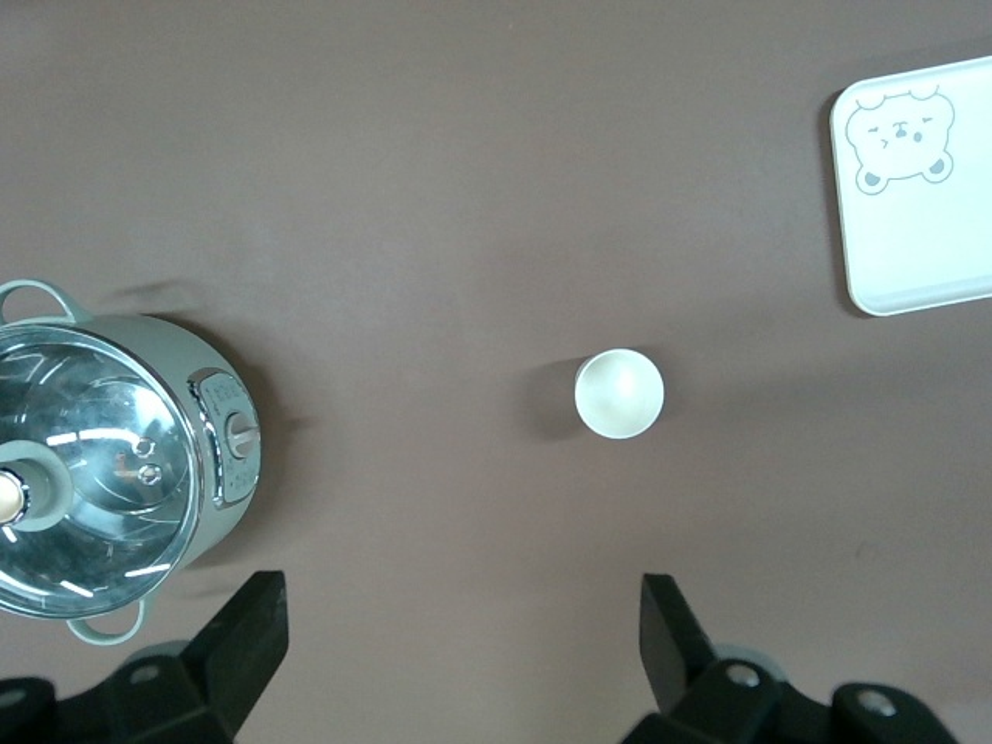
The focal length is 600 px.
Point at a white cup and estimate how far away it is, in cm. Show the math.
Position in the image: (617, 383)
Edges: (575, 393), (664, 393)
Size in the image = 664 - 575 = 89 px
Real size ≈ 7.6 cm
Depth = focal length × real size / size in the image = 600 × 7.6 / 89 = 51.2 cm
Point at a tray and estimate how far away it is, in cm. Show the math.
Position in the image: (910, 132)
Edges: (909, 73), (933, 306)
Size in the image = √((933 - 909)² + (306 - 73)²) = 234 px
Real size ≈ 22.1 cm
Depth = focal length × real size / size in the image = 600 × 22.1 / 234 = 56.7 cm
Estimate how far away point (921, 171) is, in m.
0.572
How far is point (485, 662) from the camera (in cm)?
63.6
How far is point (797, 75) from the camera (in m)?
0.564
